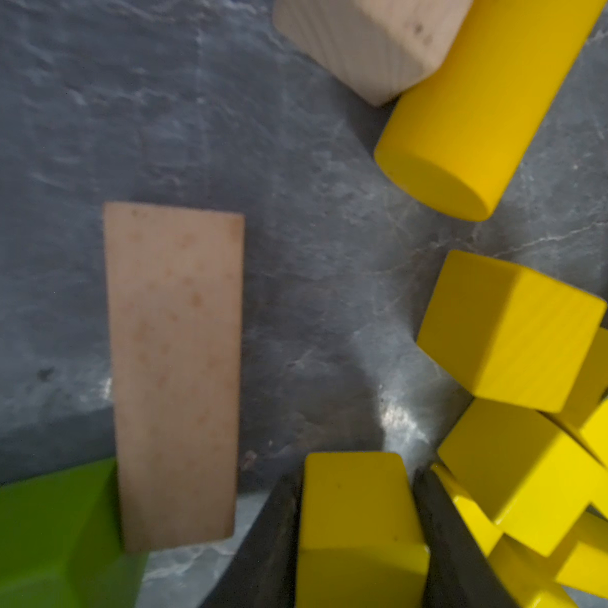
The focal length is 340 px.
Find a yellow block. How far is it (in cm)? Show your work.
Position in the image: (359, 531)
Opposite edges: (299, 529), (421, 529)
Apparent span = 421 − 299 = 122 px
Physical span ≈ 2.6 cm
Depth = focal length × physical span ÷ apparent span = 340 × 2.6 ÷ 122 = 7.2 cm
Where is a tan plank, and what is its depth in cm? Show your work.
Position in the image: (176, 369)
Opposite edges: (173, 207), (173, 547)
Apparent span = 547 − 207 = 340 px
Physical span ≈ 7.4 cm
Depth = focal length × physical span ÷ apparent span = 340 × 7.4 ÷ 340 = 7.4 cm
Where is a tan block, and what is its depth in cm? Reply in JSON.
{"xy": [374, 42], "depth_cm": 6.0}
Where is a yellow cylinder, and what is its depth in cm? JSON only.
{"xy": [485, 105], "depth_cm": 6.5}
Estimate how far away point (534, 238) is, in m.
0.110
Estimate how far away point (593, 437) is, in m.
0.094
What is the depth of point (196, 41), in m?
0.072
